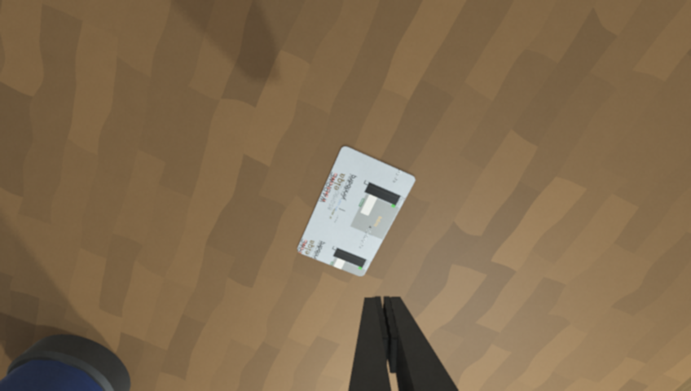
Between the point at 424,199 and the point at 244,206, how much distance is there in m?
0.125

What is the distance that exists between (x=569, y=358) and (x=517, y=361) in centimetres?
4.2

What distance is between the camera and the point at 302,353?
252 mm

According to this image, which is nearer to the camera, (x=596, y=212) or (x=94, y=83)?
(x=94, y=83)

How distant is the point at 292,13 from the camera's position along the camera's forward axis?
0.555ft

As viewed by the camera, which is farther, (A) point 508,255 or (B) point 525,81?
(A) point 508,255

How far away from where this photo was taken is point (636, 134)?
18.7 centimetres

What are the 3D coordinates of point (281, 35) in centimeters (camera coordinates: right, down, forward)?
(-3.7, -9.3, 17.3)

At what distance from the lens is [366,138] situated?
19.2 centimetres

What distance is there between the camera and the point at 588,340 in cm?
24.1

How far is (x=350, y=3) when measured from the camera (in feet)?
0.548

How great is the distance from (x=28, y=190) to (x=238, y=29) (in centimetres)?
18.9

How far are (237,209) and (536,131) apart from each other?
0.205 metres

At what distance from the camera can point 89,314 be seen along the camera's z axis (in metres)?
0.243

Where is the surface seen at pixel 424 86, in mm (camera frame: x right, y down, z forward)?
(48, -66, 181)

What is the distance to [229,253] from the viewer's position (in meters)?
0.221
